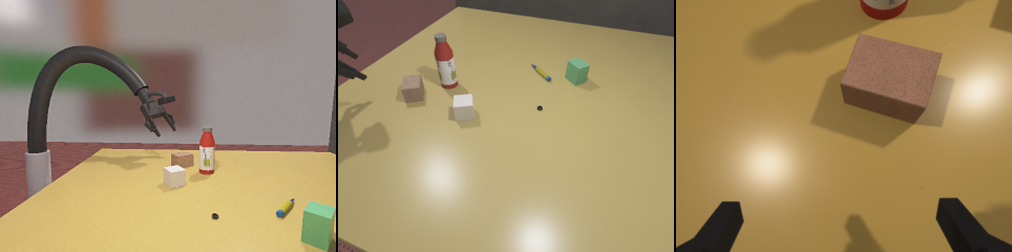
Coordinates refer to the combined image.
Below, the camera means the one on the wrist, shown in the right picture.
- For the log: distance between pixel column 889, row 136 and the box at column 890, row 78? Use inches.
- I get 2.2 in.
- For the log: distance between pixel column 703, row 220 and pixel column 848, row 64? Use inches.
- I get 7.4 in.
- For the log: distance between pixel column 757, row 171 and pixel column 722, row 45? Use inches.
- I get 5.7 in.
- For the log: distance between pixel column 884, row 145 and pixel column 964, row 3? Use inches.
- I get 6.5 in.
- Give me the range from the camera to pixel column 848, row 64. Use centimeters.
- 19.2 cm or so.
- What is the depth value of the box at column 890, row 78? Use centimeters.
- The box at column 890, row 78 sits about 18.6 cm away.
